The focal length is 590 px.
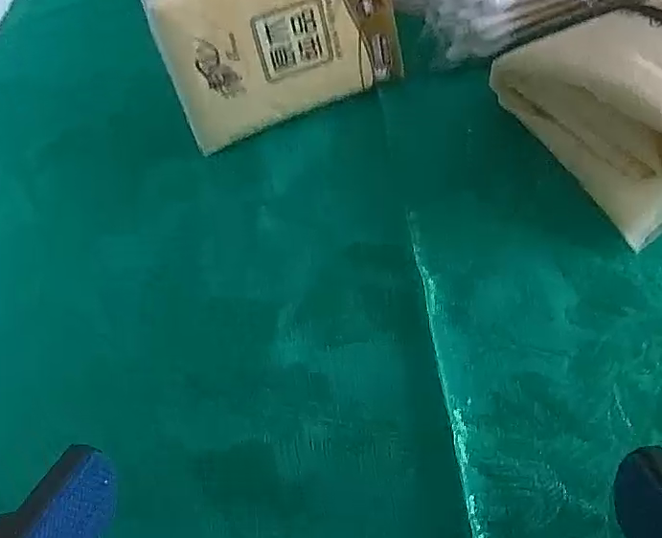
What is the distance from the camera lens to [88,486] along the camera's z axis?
9.7cm

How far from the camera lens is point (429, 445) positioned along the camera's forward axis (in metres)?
0.124

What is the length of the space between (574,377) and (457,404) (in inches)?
1.12

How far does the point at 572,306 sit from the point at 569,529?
55mm

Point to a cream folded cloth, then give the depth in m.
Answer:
(640, 93), 0.131 m

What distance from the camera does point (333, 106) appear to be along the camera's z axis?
0.188 metres

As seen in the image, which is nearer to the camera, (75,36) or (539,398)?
(539,398)

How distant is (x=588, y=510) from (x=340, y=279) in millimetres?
83

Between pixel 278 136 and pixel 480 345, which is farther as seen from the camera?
pixel 278 136

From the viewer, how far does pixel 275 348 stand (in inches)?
5.62

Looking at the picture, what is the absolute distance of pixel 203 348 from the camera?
0.145 m

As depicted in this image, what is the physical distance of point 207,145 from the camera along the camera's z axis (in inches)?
7.06

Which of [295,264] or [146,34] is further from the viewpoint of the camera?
[146,34]

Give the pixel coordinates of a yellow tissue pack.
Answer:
(277,35)

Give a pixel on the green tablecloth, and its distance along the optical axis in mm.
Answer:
(257, 294), 152 mm

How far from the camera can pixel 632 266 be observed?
5.55 inches

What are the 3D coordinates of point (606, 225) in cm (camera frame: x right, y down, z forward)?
(7.5, -1.2, 14.9)

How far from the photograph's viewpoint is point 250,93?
17.2 centimetres

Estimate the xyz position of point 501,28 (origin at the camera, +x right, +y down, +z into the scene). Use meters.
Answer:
(0.055, -0.080, 0.177)

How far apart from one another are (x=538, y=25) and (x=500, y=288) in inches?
3.91
